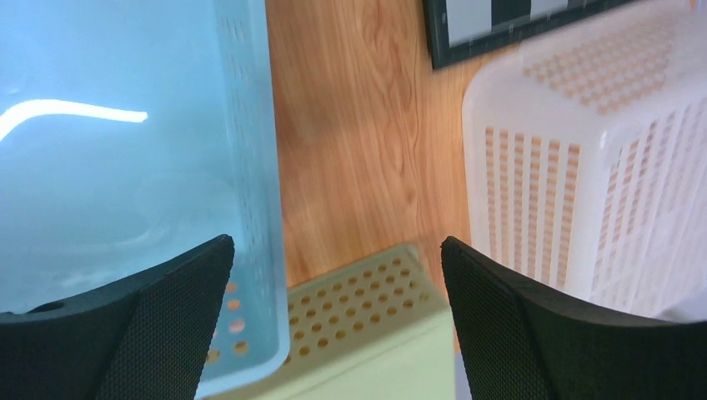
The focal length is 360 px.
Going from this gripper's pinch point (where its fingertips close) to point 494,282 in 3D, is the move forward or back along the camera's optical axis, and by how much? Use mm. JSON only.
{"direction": "back", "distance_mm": 53}

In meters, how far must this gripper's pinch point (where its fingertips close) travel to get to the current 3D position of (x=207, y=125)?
0.133

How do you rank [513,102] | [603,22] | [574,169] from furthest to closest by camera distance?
1. [603,22]
2. [513,102]
3. [574,169]

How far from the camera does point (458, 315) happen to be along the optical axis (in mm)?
127

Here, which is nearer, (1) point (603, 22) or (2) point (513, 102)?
(2) point (513, 102)

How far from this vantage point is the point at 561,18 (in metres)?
0.277

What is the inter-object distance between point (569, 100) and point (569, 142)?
0.031 meters

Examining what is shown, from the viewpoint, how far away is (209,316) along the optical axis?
0.126 metres

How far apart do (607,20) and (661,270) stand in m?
0.245

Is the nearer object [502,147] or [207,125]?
[207,125]

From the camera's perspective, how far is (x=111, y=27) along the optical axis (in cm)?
19.0

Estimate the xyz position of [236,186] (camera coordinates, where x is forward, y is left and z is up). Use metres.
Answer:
(0.245, 0.078, 0.008)

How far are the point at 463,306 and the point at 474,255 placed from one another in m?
0.018

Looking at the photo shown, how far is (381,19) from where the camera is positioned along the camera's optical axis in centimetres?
24.7

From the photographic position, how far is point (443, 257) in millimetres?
149

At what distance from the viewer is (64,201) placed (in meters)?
0.217

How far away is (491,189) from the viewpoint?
0.331 metres

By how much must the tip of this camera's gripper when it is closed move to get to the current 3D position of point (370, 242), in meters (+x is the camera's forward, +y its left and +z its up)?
(0.181, -0.025, -0.021)

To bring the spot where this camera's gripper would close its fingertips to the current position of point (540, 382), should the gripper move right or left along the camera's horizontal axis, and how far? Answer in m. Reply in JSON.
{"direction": "right", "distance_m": 0.045}

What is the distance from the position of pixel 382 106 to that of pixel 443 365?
0.222 m

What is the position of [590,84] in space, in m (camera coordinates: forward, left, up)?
(0.266, -0.180, 0.085)

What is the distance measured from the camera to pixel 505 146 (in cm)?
29.5

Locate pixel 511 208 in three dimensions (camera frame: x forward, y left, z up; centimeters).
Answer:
(32.4, -14.6, -1.0)

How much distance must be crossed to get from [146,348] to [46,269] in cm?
20.4

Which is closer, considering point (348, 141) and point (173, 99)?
point (173, 99)

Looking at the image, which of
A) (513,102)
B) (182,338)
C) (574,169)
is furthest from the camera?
(513,102)

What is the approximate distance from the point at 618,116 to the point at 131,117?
31.1cm
